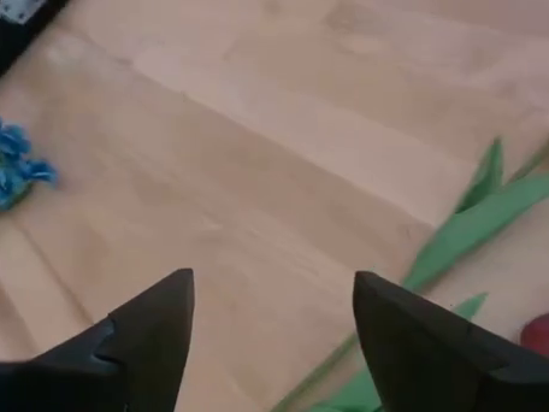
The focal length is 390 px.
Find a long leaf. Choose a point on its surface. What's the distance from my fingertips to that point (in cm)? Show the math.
Where the fingertips would meet: pixel (278, 282), depth: about 10.9 cm
Long leaf: pixel (474, 224), depth: about 19.5 cm
Ahead = object depth - fingertip depth = 19.5 - 10.9 = 8.6 cm
Right of the fingertips: about 10.8 cm
Down from the fingertips: about -1.4 cm
Straight-line distance = sqrt(ahead^2 + right^2 + down^2) = sqrt(8.6^2 + 10.8^2 + (-1.4)^2) = 13.9 cm
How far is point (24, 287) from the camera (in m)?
0.333
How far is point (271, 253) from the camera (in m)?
0.254
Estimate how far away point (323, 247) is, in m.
0.242
